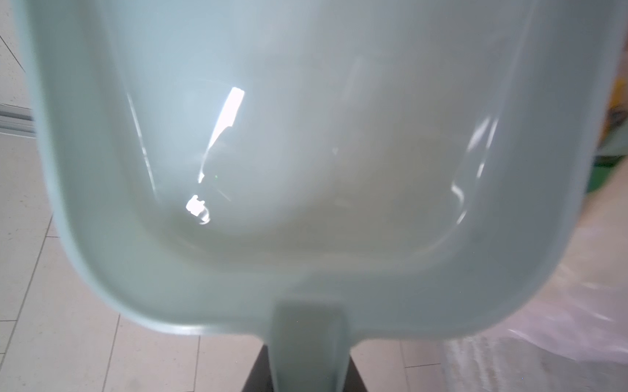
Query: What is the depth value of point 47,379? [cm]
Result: approximately 31 cm
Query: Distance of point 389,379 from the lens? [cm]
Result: approximately 44 cm
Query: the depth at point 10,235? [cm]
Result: approximately 35 cm
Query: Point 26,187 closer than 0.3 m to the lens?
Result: nope
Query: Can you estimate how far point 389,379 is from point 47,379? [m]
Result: approximately 0.52 m
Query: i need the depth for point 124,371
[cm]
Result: approximately 34 cm
